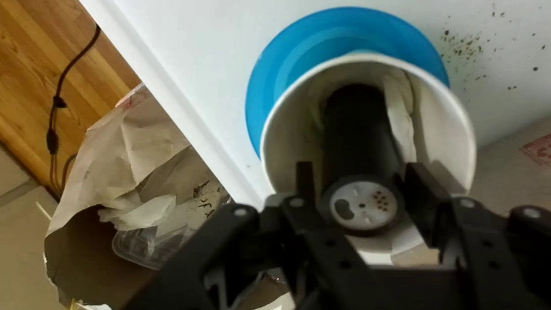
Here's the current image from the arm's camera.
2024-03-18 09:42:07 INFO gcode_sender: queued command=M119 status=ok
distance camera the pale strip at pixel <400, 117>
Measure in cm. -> 18.7
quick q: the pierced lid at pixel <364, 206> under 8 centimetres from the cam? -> No.
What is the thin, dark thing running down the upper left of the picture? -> A cord
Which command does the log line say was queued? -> M119
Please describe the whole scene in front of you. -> I'm looking down at a white surface where a white cup sits by a round blue object, with a dark cylinder with a pale, holed top inside the cup and my black gripper close by. Dark crumbs are scattered on the surface. To the left, an open brown paper bag holds crumpled paper and clear plastic, with a wooden floor and a dark cord beyond it.
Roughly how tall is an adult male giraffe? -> An adult male giraffe is roughly 5 to 5.5 metres tall.
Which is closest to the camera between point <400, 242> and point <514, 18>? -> point <400, 242>
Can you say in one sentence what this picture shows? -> My gripper is over a white cup holding a dark cylinder with a pale, holed top, on a white surface beside an open paper bag.
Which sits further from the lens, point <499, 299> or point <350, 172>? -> point <350, 172>
